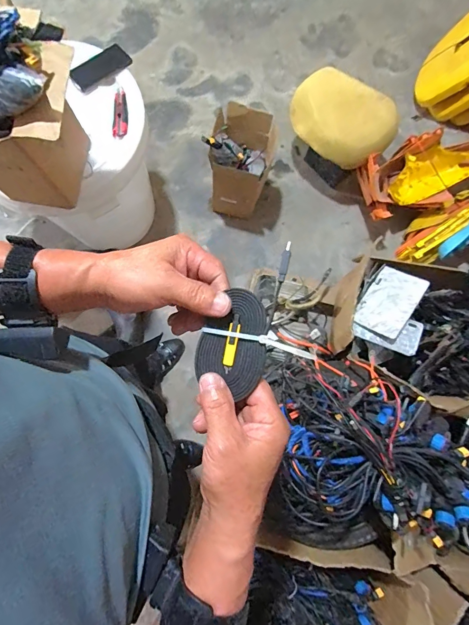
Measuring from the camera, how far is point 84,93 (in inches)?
35.27

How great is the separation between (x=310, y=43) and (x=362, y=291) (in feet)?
4.006

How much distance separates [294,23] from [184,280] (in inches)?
69.63

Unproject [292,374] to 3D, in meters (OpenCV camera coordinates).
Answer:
(0.126, 0.137, 0.811)

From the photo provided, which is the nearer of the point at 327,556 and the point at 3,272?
the point at 3,272

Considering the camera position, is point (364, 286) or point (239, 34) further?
point (239, 34)

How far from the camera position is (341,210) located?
1436 millimetres

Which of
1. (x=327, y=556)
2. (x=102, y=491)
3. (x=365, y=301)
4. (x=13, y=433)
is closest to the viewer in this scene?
(x=13, y=433)

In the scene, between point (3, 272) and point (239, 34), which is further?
point (239, 34)

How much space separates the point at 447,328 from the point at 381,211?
46.2cm

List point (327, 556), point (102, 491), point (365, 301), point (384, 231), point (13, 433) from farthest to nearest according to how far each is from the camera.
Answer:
point (384, 231), point (365, 301), point (327, 556), point (102, 491), point (13, 433)

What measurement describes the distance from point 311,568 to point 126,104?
49.50 inches

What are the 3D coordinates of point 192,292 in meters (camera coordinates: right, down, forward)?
(-0.035, -0.017, 0.294)

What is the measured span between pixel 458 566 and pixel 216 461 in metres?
0.896

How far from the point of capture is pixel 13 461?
0.203 meters

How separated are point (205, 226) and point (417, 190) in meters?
0.782

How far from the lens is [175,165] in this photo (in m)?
1.448

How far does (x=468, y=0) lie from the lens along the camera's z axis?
1.592m

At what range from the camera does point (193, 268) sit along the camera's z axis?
0.317m

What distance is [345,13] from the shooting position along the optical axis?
1.501 m

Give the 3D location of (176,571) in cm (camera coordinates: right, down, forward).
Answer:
(-4.8, 21.1, 29.6)

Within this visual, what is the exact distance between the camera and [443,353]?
96.2cm

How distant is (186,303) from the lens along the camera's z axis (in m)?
0.295
